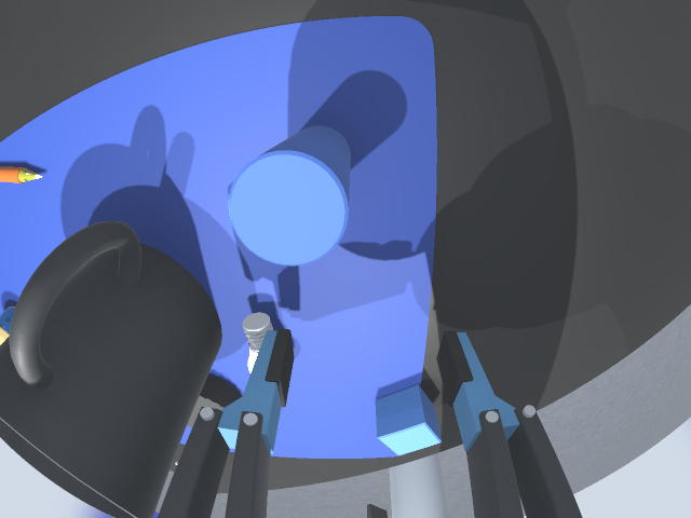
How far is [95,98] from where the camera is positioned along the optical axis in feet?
0.326

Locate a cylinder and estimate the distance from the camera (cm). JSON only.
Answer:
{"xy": [294, 198], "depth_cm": 5.8}

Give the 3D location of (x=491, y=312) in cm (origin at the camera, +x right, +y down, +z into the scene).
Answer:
(7.7, 2.8, 15.2)

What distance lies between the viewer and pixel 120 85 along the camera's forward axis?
0.098m

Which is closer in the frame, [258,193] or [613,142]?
[258,193]

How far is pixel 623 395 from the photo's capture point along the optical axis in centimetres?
126.6

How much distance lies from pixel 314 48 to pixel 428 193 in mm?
71

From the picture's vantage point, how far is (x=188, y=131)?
0.110 m

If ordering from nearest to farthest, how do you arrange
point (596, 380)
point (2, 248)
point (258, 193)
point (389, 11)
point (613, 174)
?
point (258, 193) → point (389, 11) → point (613, 174) → point (2, 248) → point (596, 380)

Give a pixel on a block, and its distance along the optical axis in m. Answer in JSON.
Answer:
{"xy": [407, 421], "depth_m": 0.157}

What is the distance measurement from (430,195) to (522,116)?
53 mm

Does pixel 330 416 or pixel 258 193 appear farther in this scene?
pixel 330 416

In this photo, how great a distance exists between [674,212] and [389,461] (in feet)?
0.939

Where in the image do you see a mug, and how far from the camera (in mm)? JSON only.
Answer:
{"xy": [106, 367], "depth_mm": 80}

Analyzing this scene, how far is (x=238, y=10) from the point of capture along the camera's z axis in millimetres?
89

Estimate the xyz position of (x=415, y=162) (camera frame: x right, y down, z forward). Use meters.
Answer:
(0.027, -0.037, 0.116)

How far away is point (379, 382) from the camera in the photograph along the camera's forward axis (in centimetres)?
17.5

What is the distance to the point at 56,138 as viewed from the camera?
4.19 inches

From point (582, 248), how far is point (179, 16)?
21.6 cm

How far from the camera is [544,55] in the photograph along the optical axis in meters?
0.092
